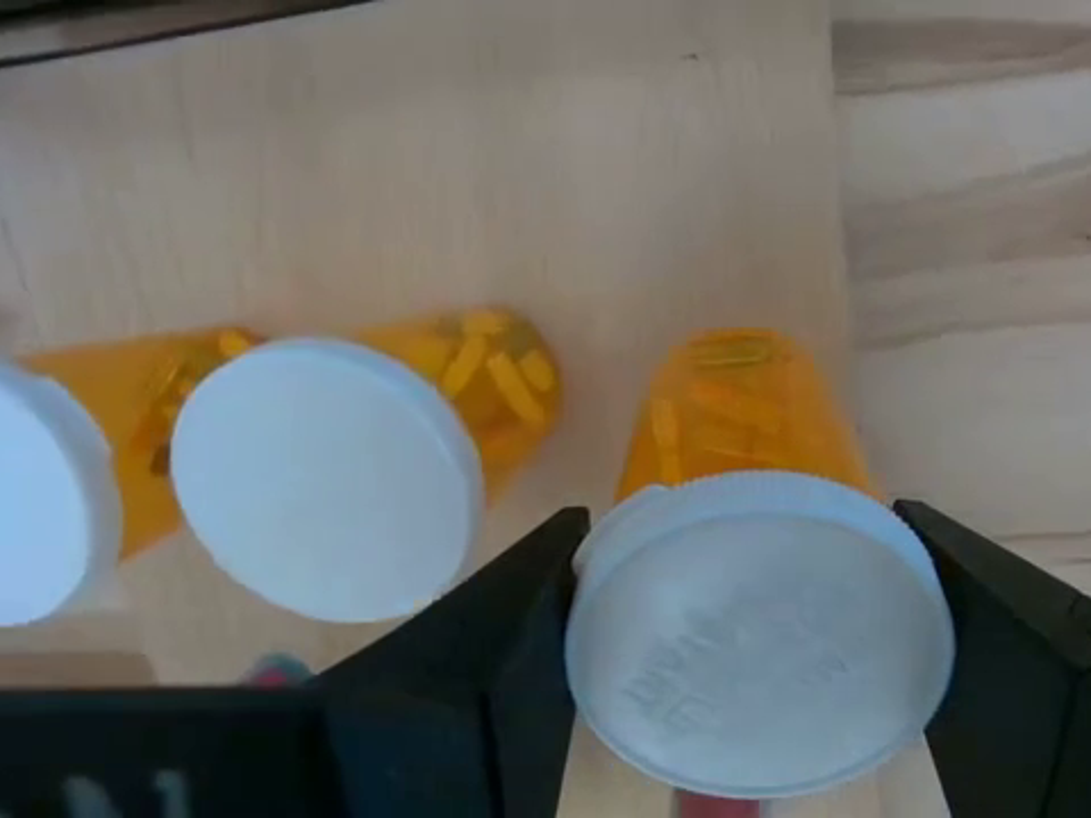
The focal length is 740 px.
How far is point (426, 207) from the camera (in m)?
0.164
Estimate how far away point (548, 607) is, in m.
0.080
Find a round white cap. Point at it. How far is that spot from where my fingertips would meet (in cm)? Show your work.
Where the fingertips would meet: pixel (728, 539), depth: about 10.9 cm
Round white cap: pixel (21, 491), depth: about 10.8 cm
Ahead = object depth - fingertip depth = 10.8 - 10.9 = -0.1 cm
Right of the fingertips: about -10.5 cm
Down from the fingertips: about -0.7 cm
Straight-line distance = sqrt(ahead^2 + right^2 + down^2) = sqrt((-0.1)^2 + (-10.5)^2 + (-0.7)^2) = 10.5 cm
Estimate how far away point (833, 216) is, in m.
0.156
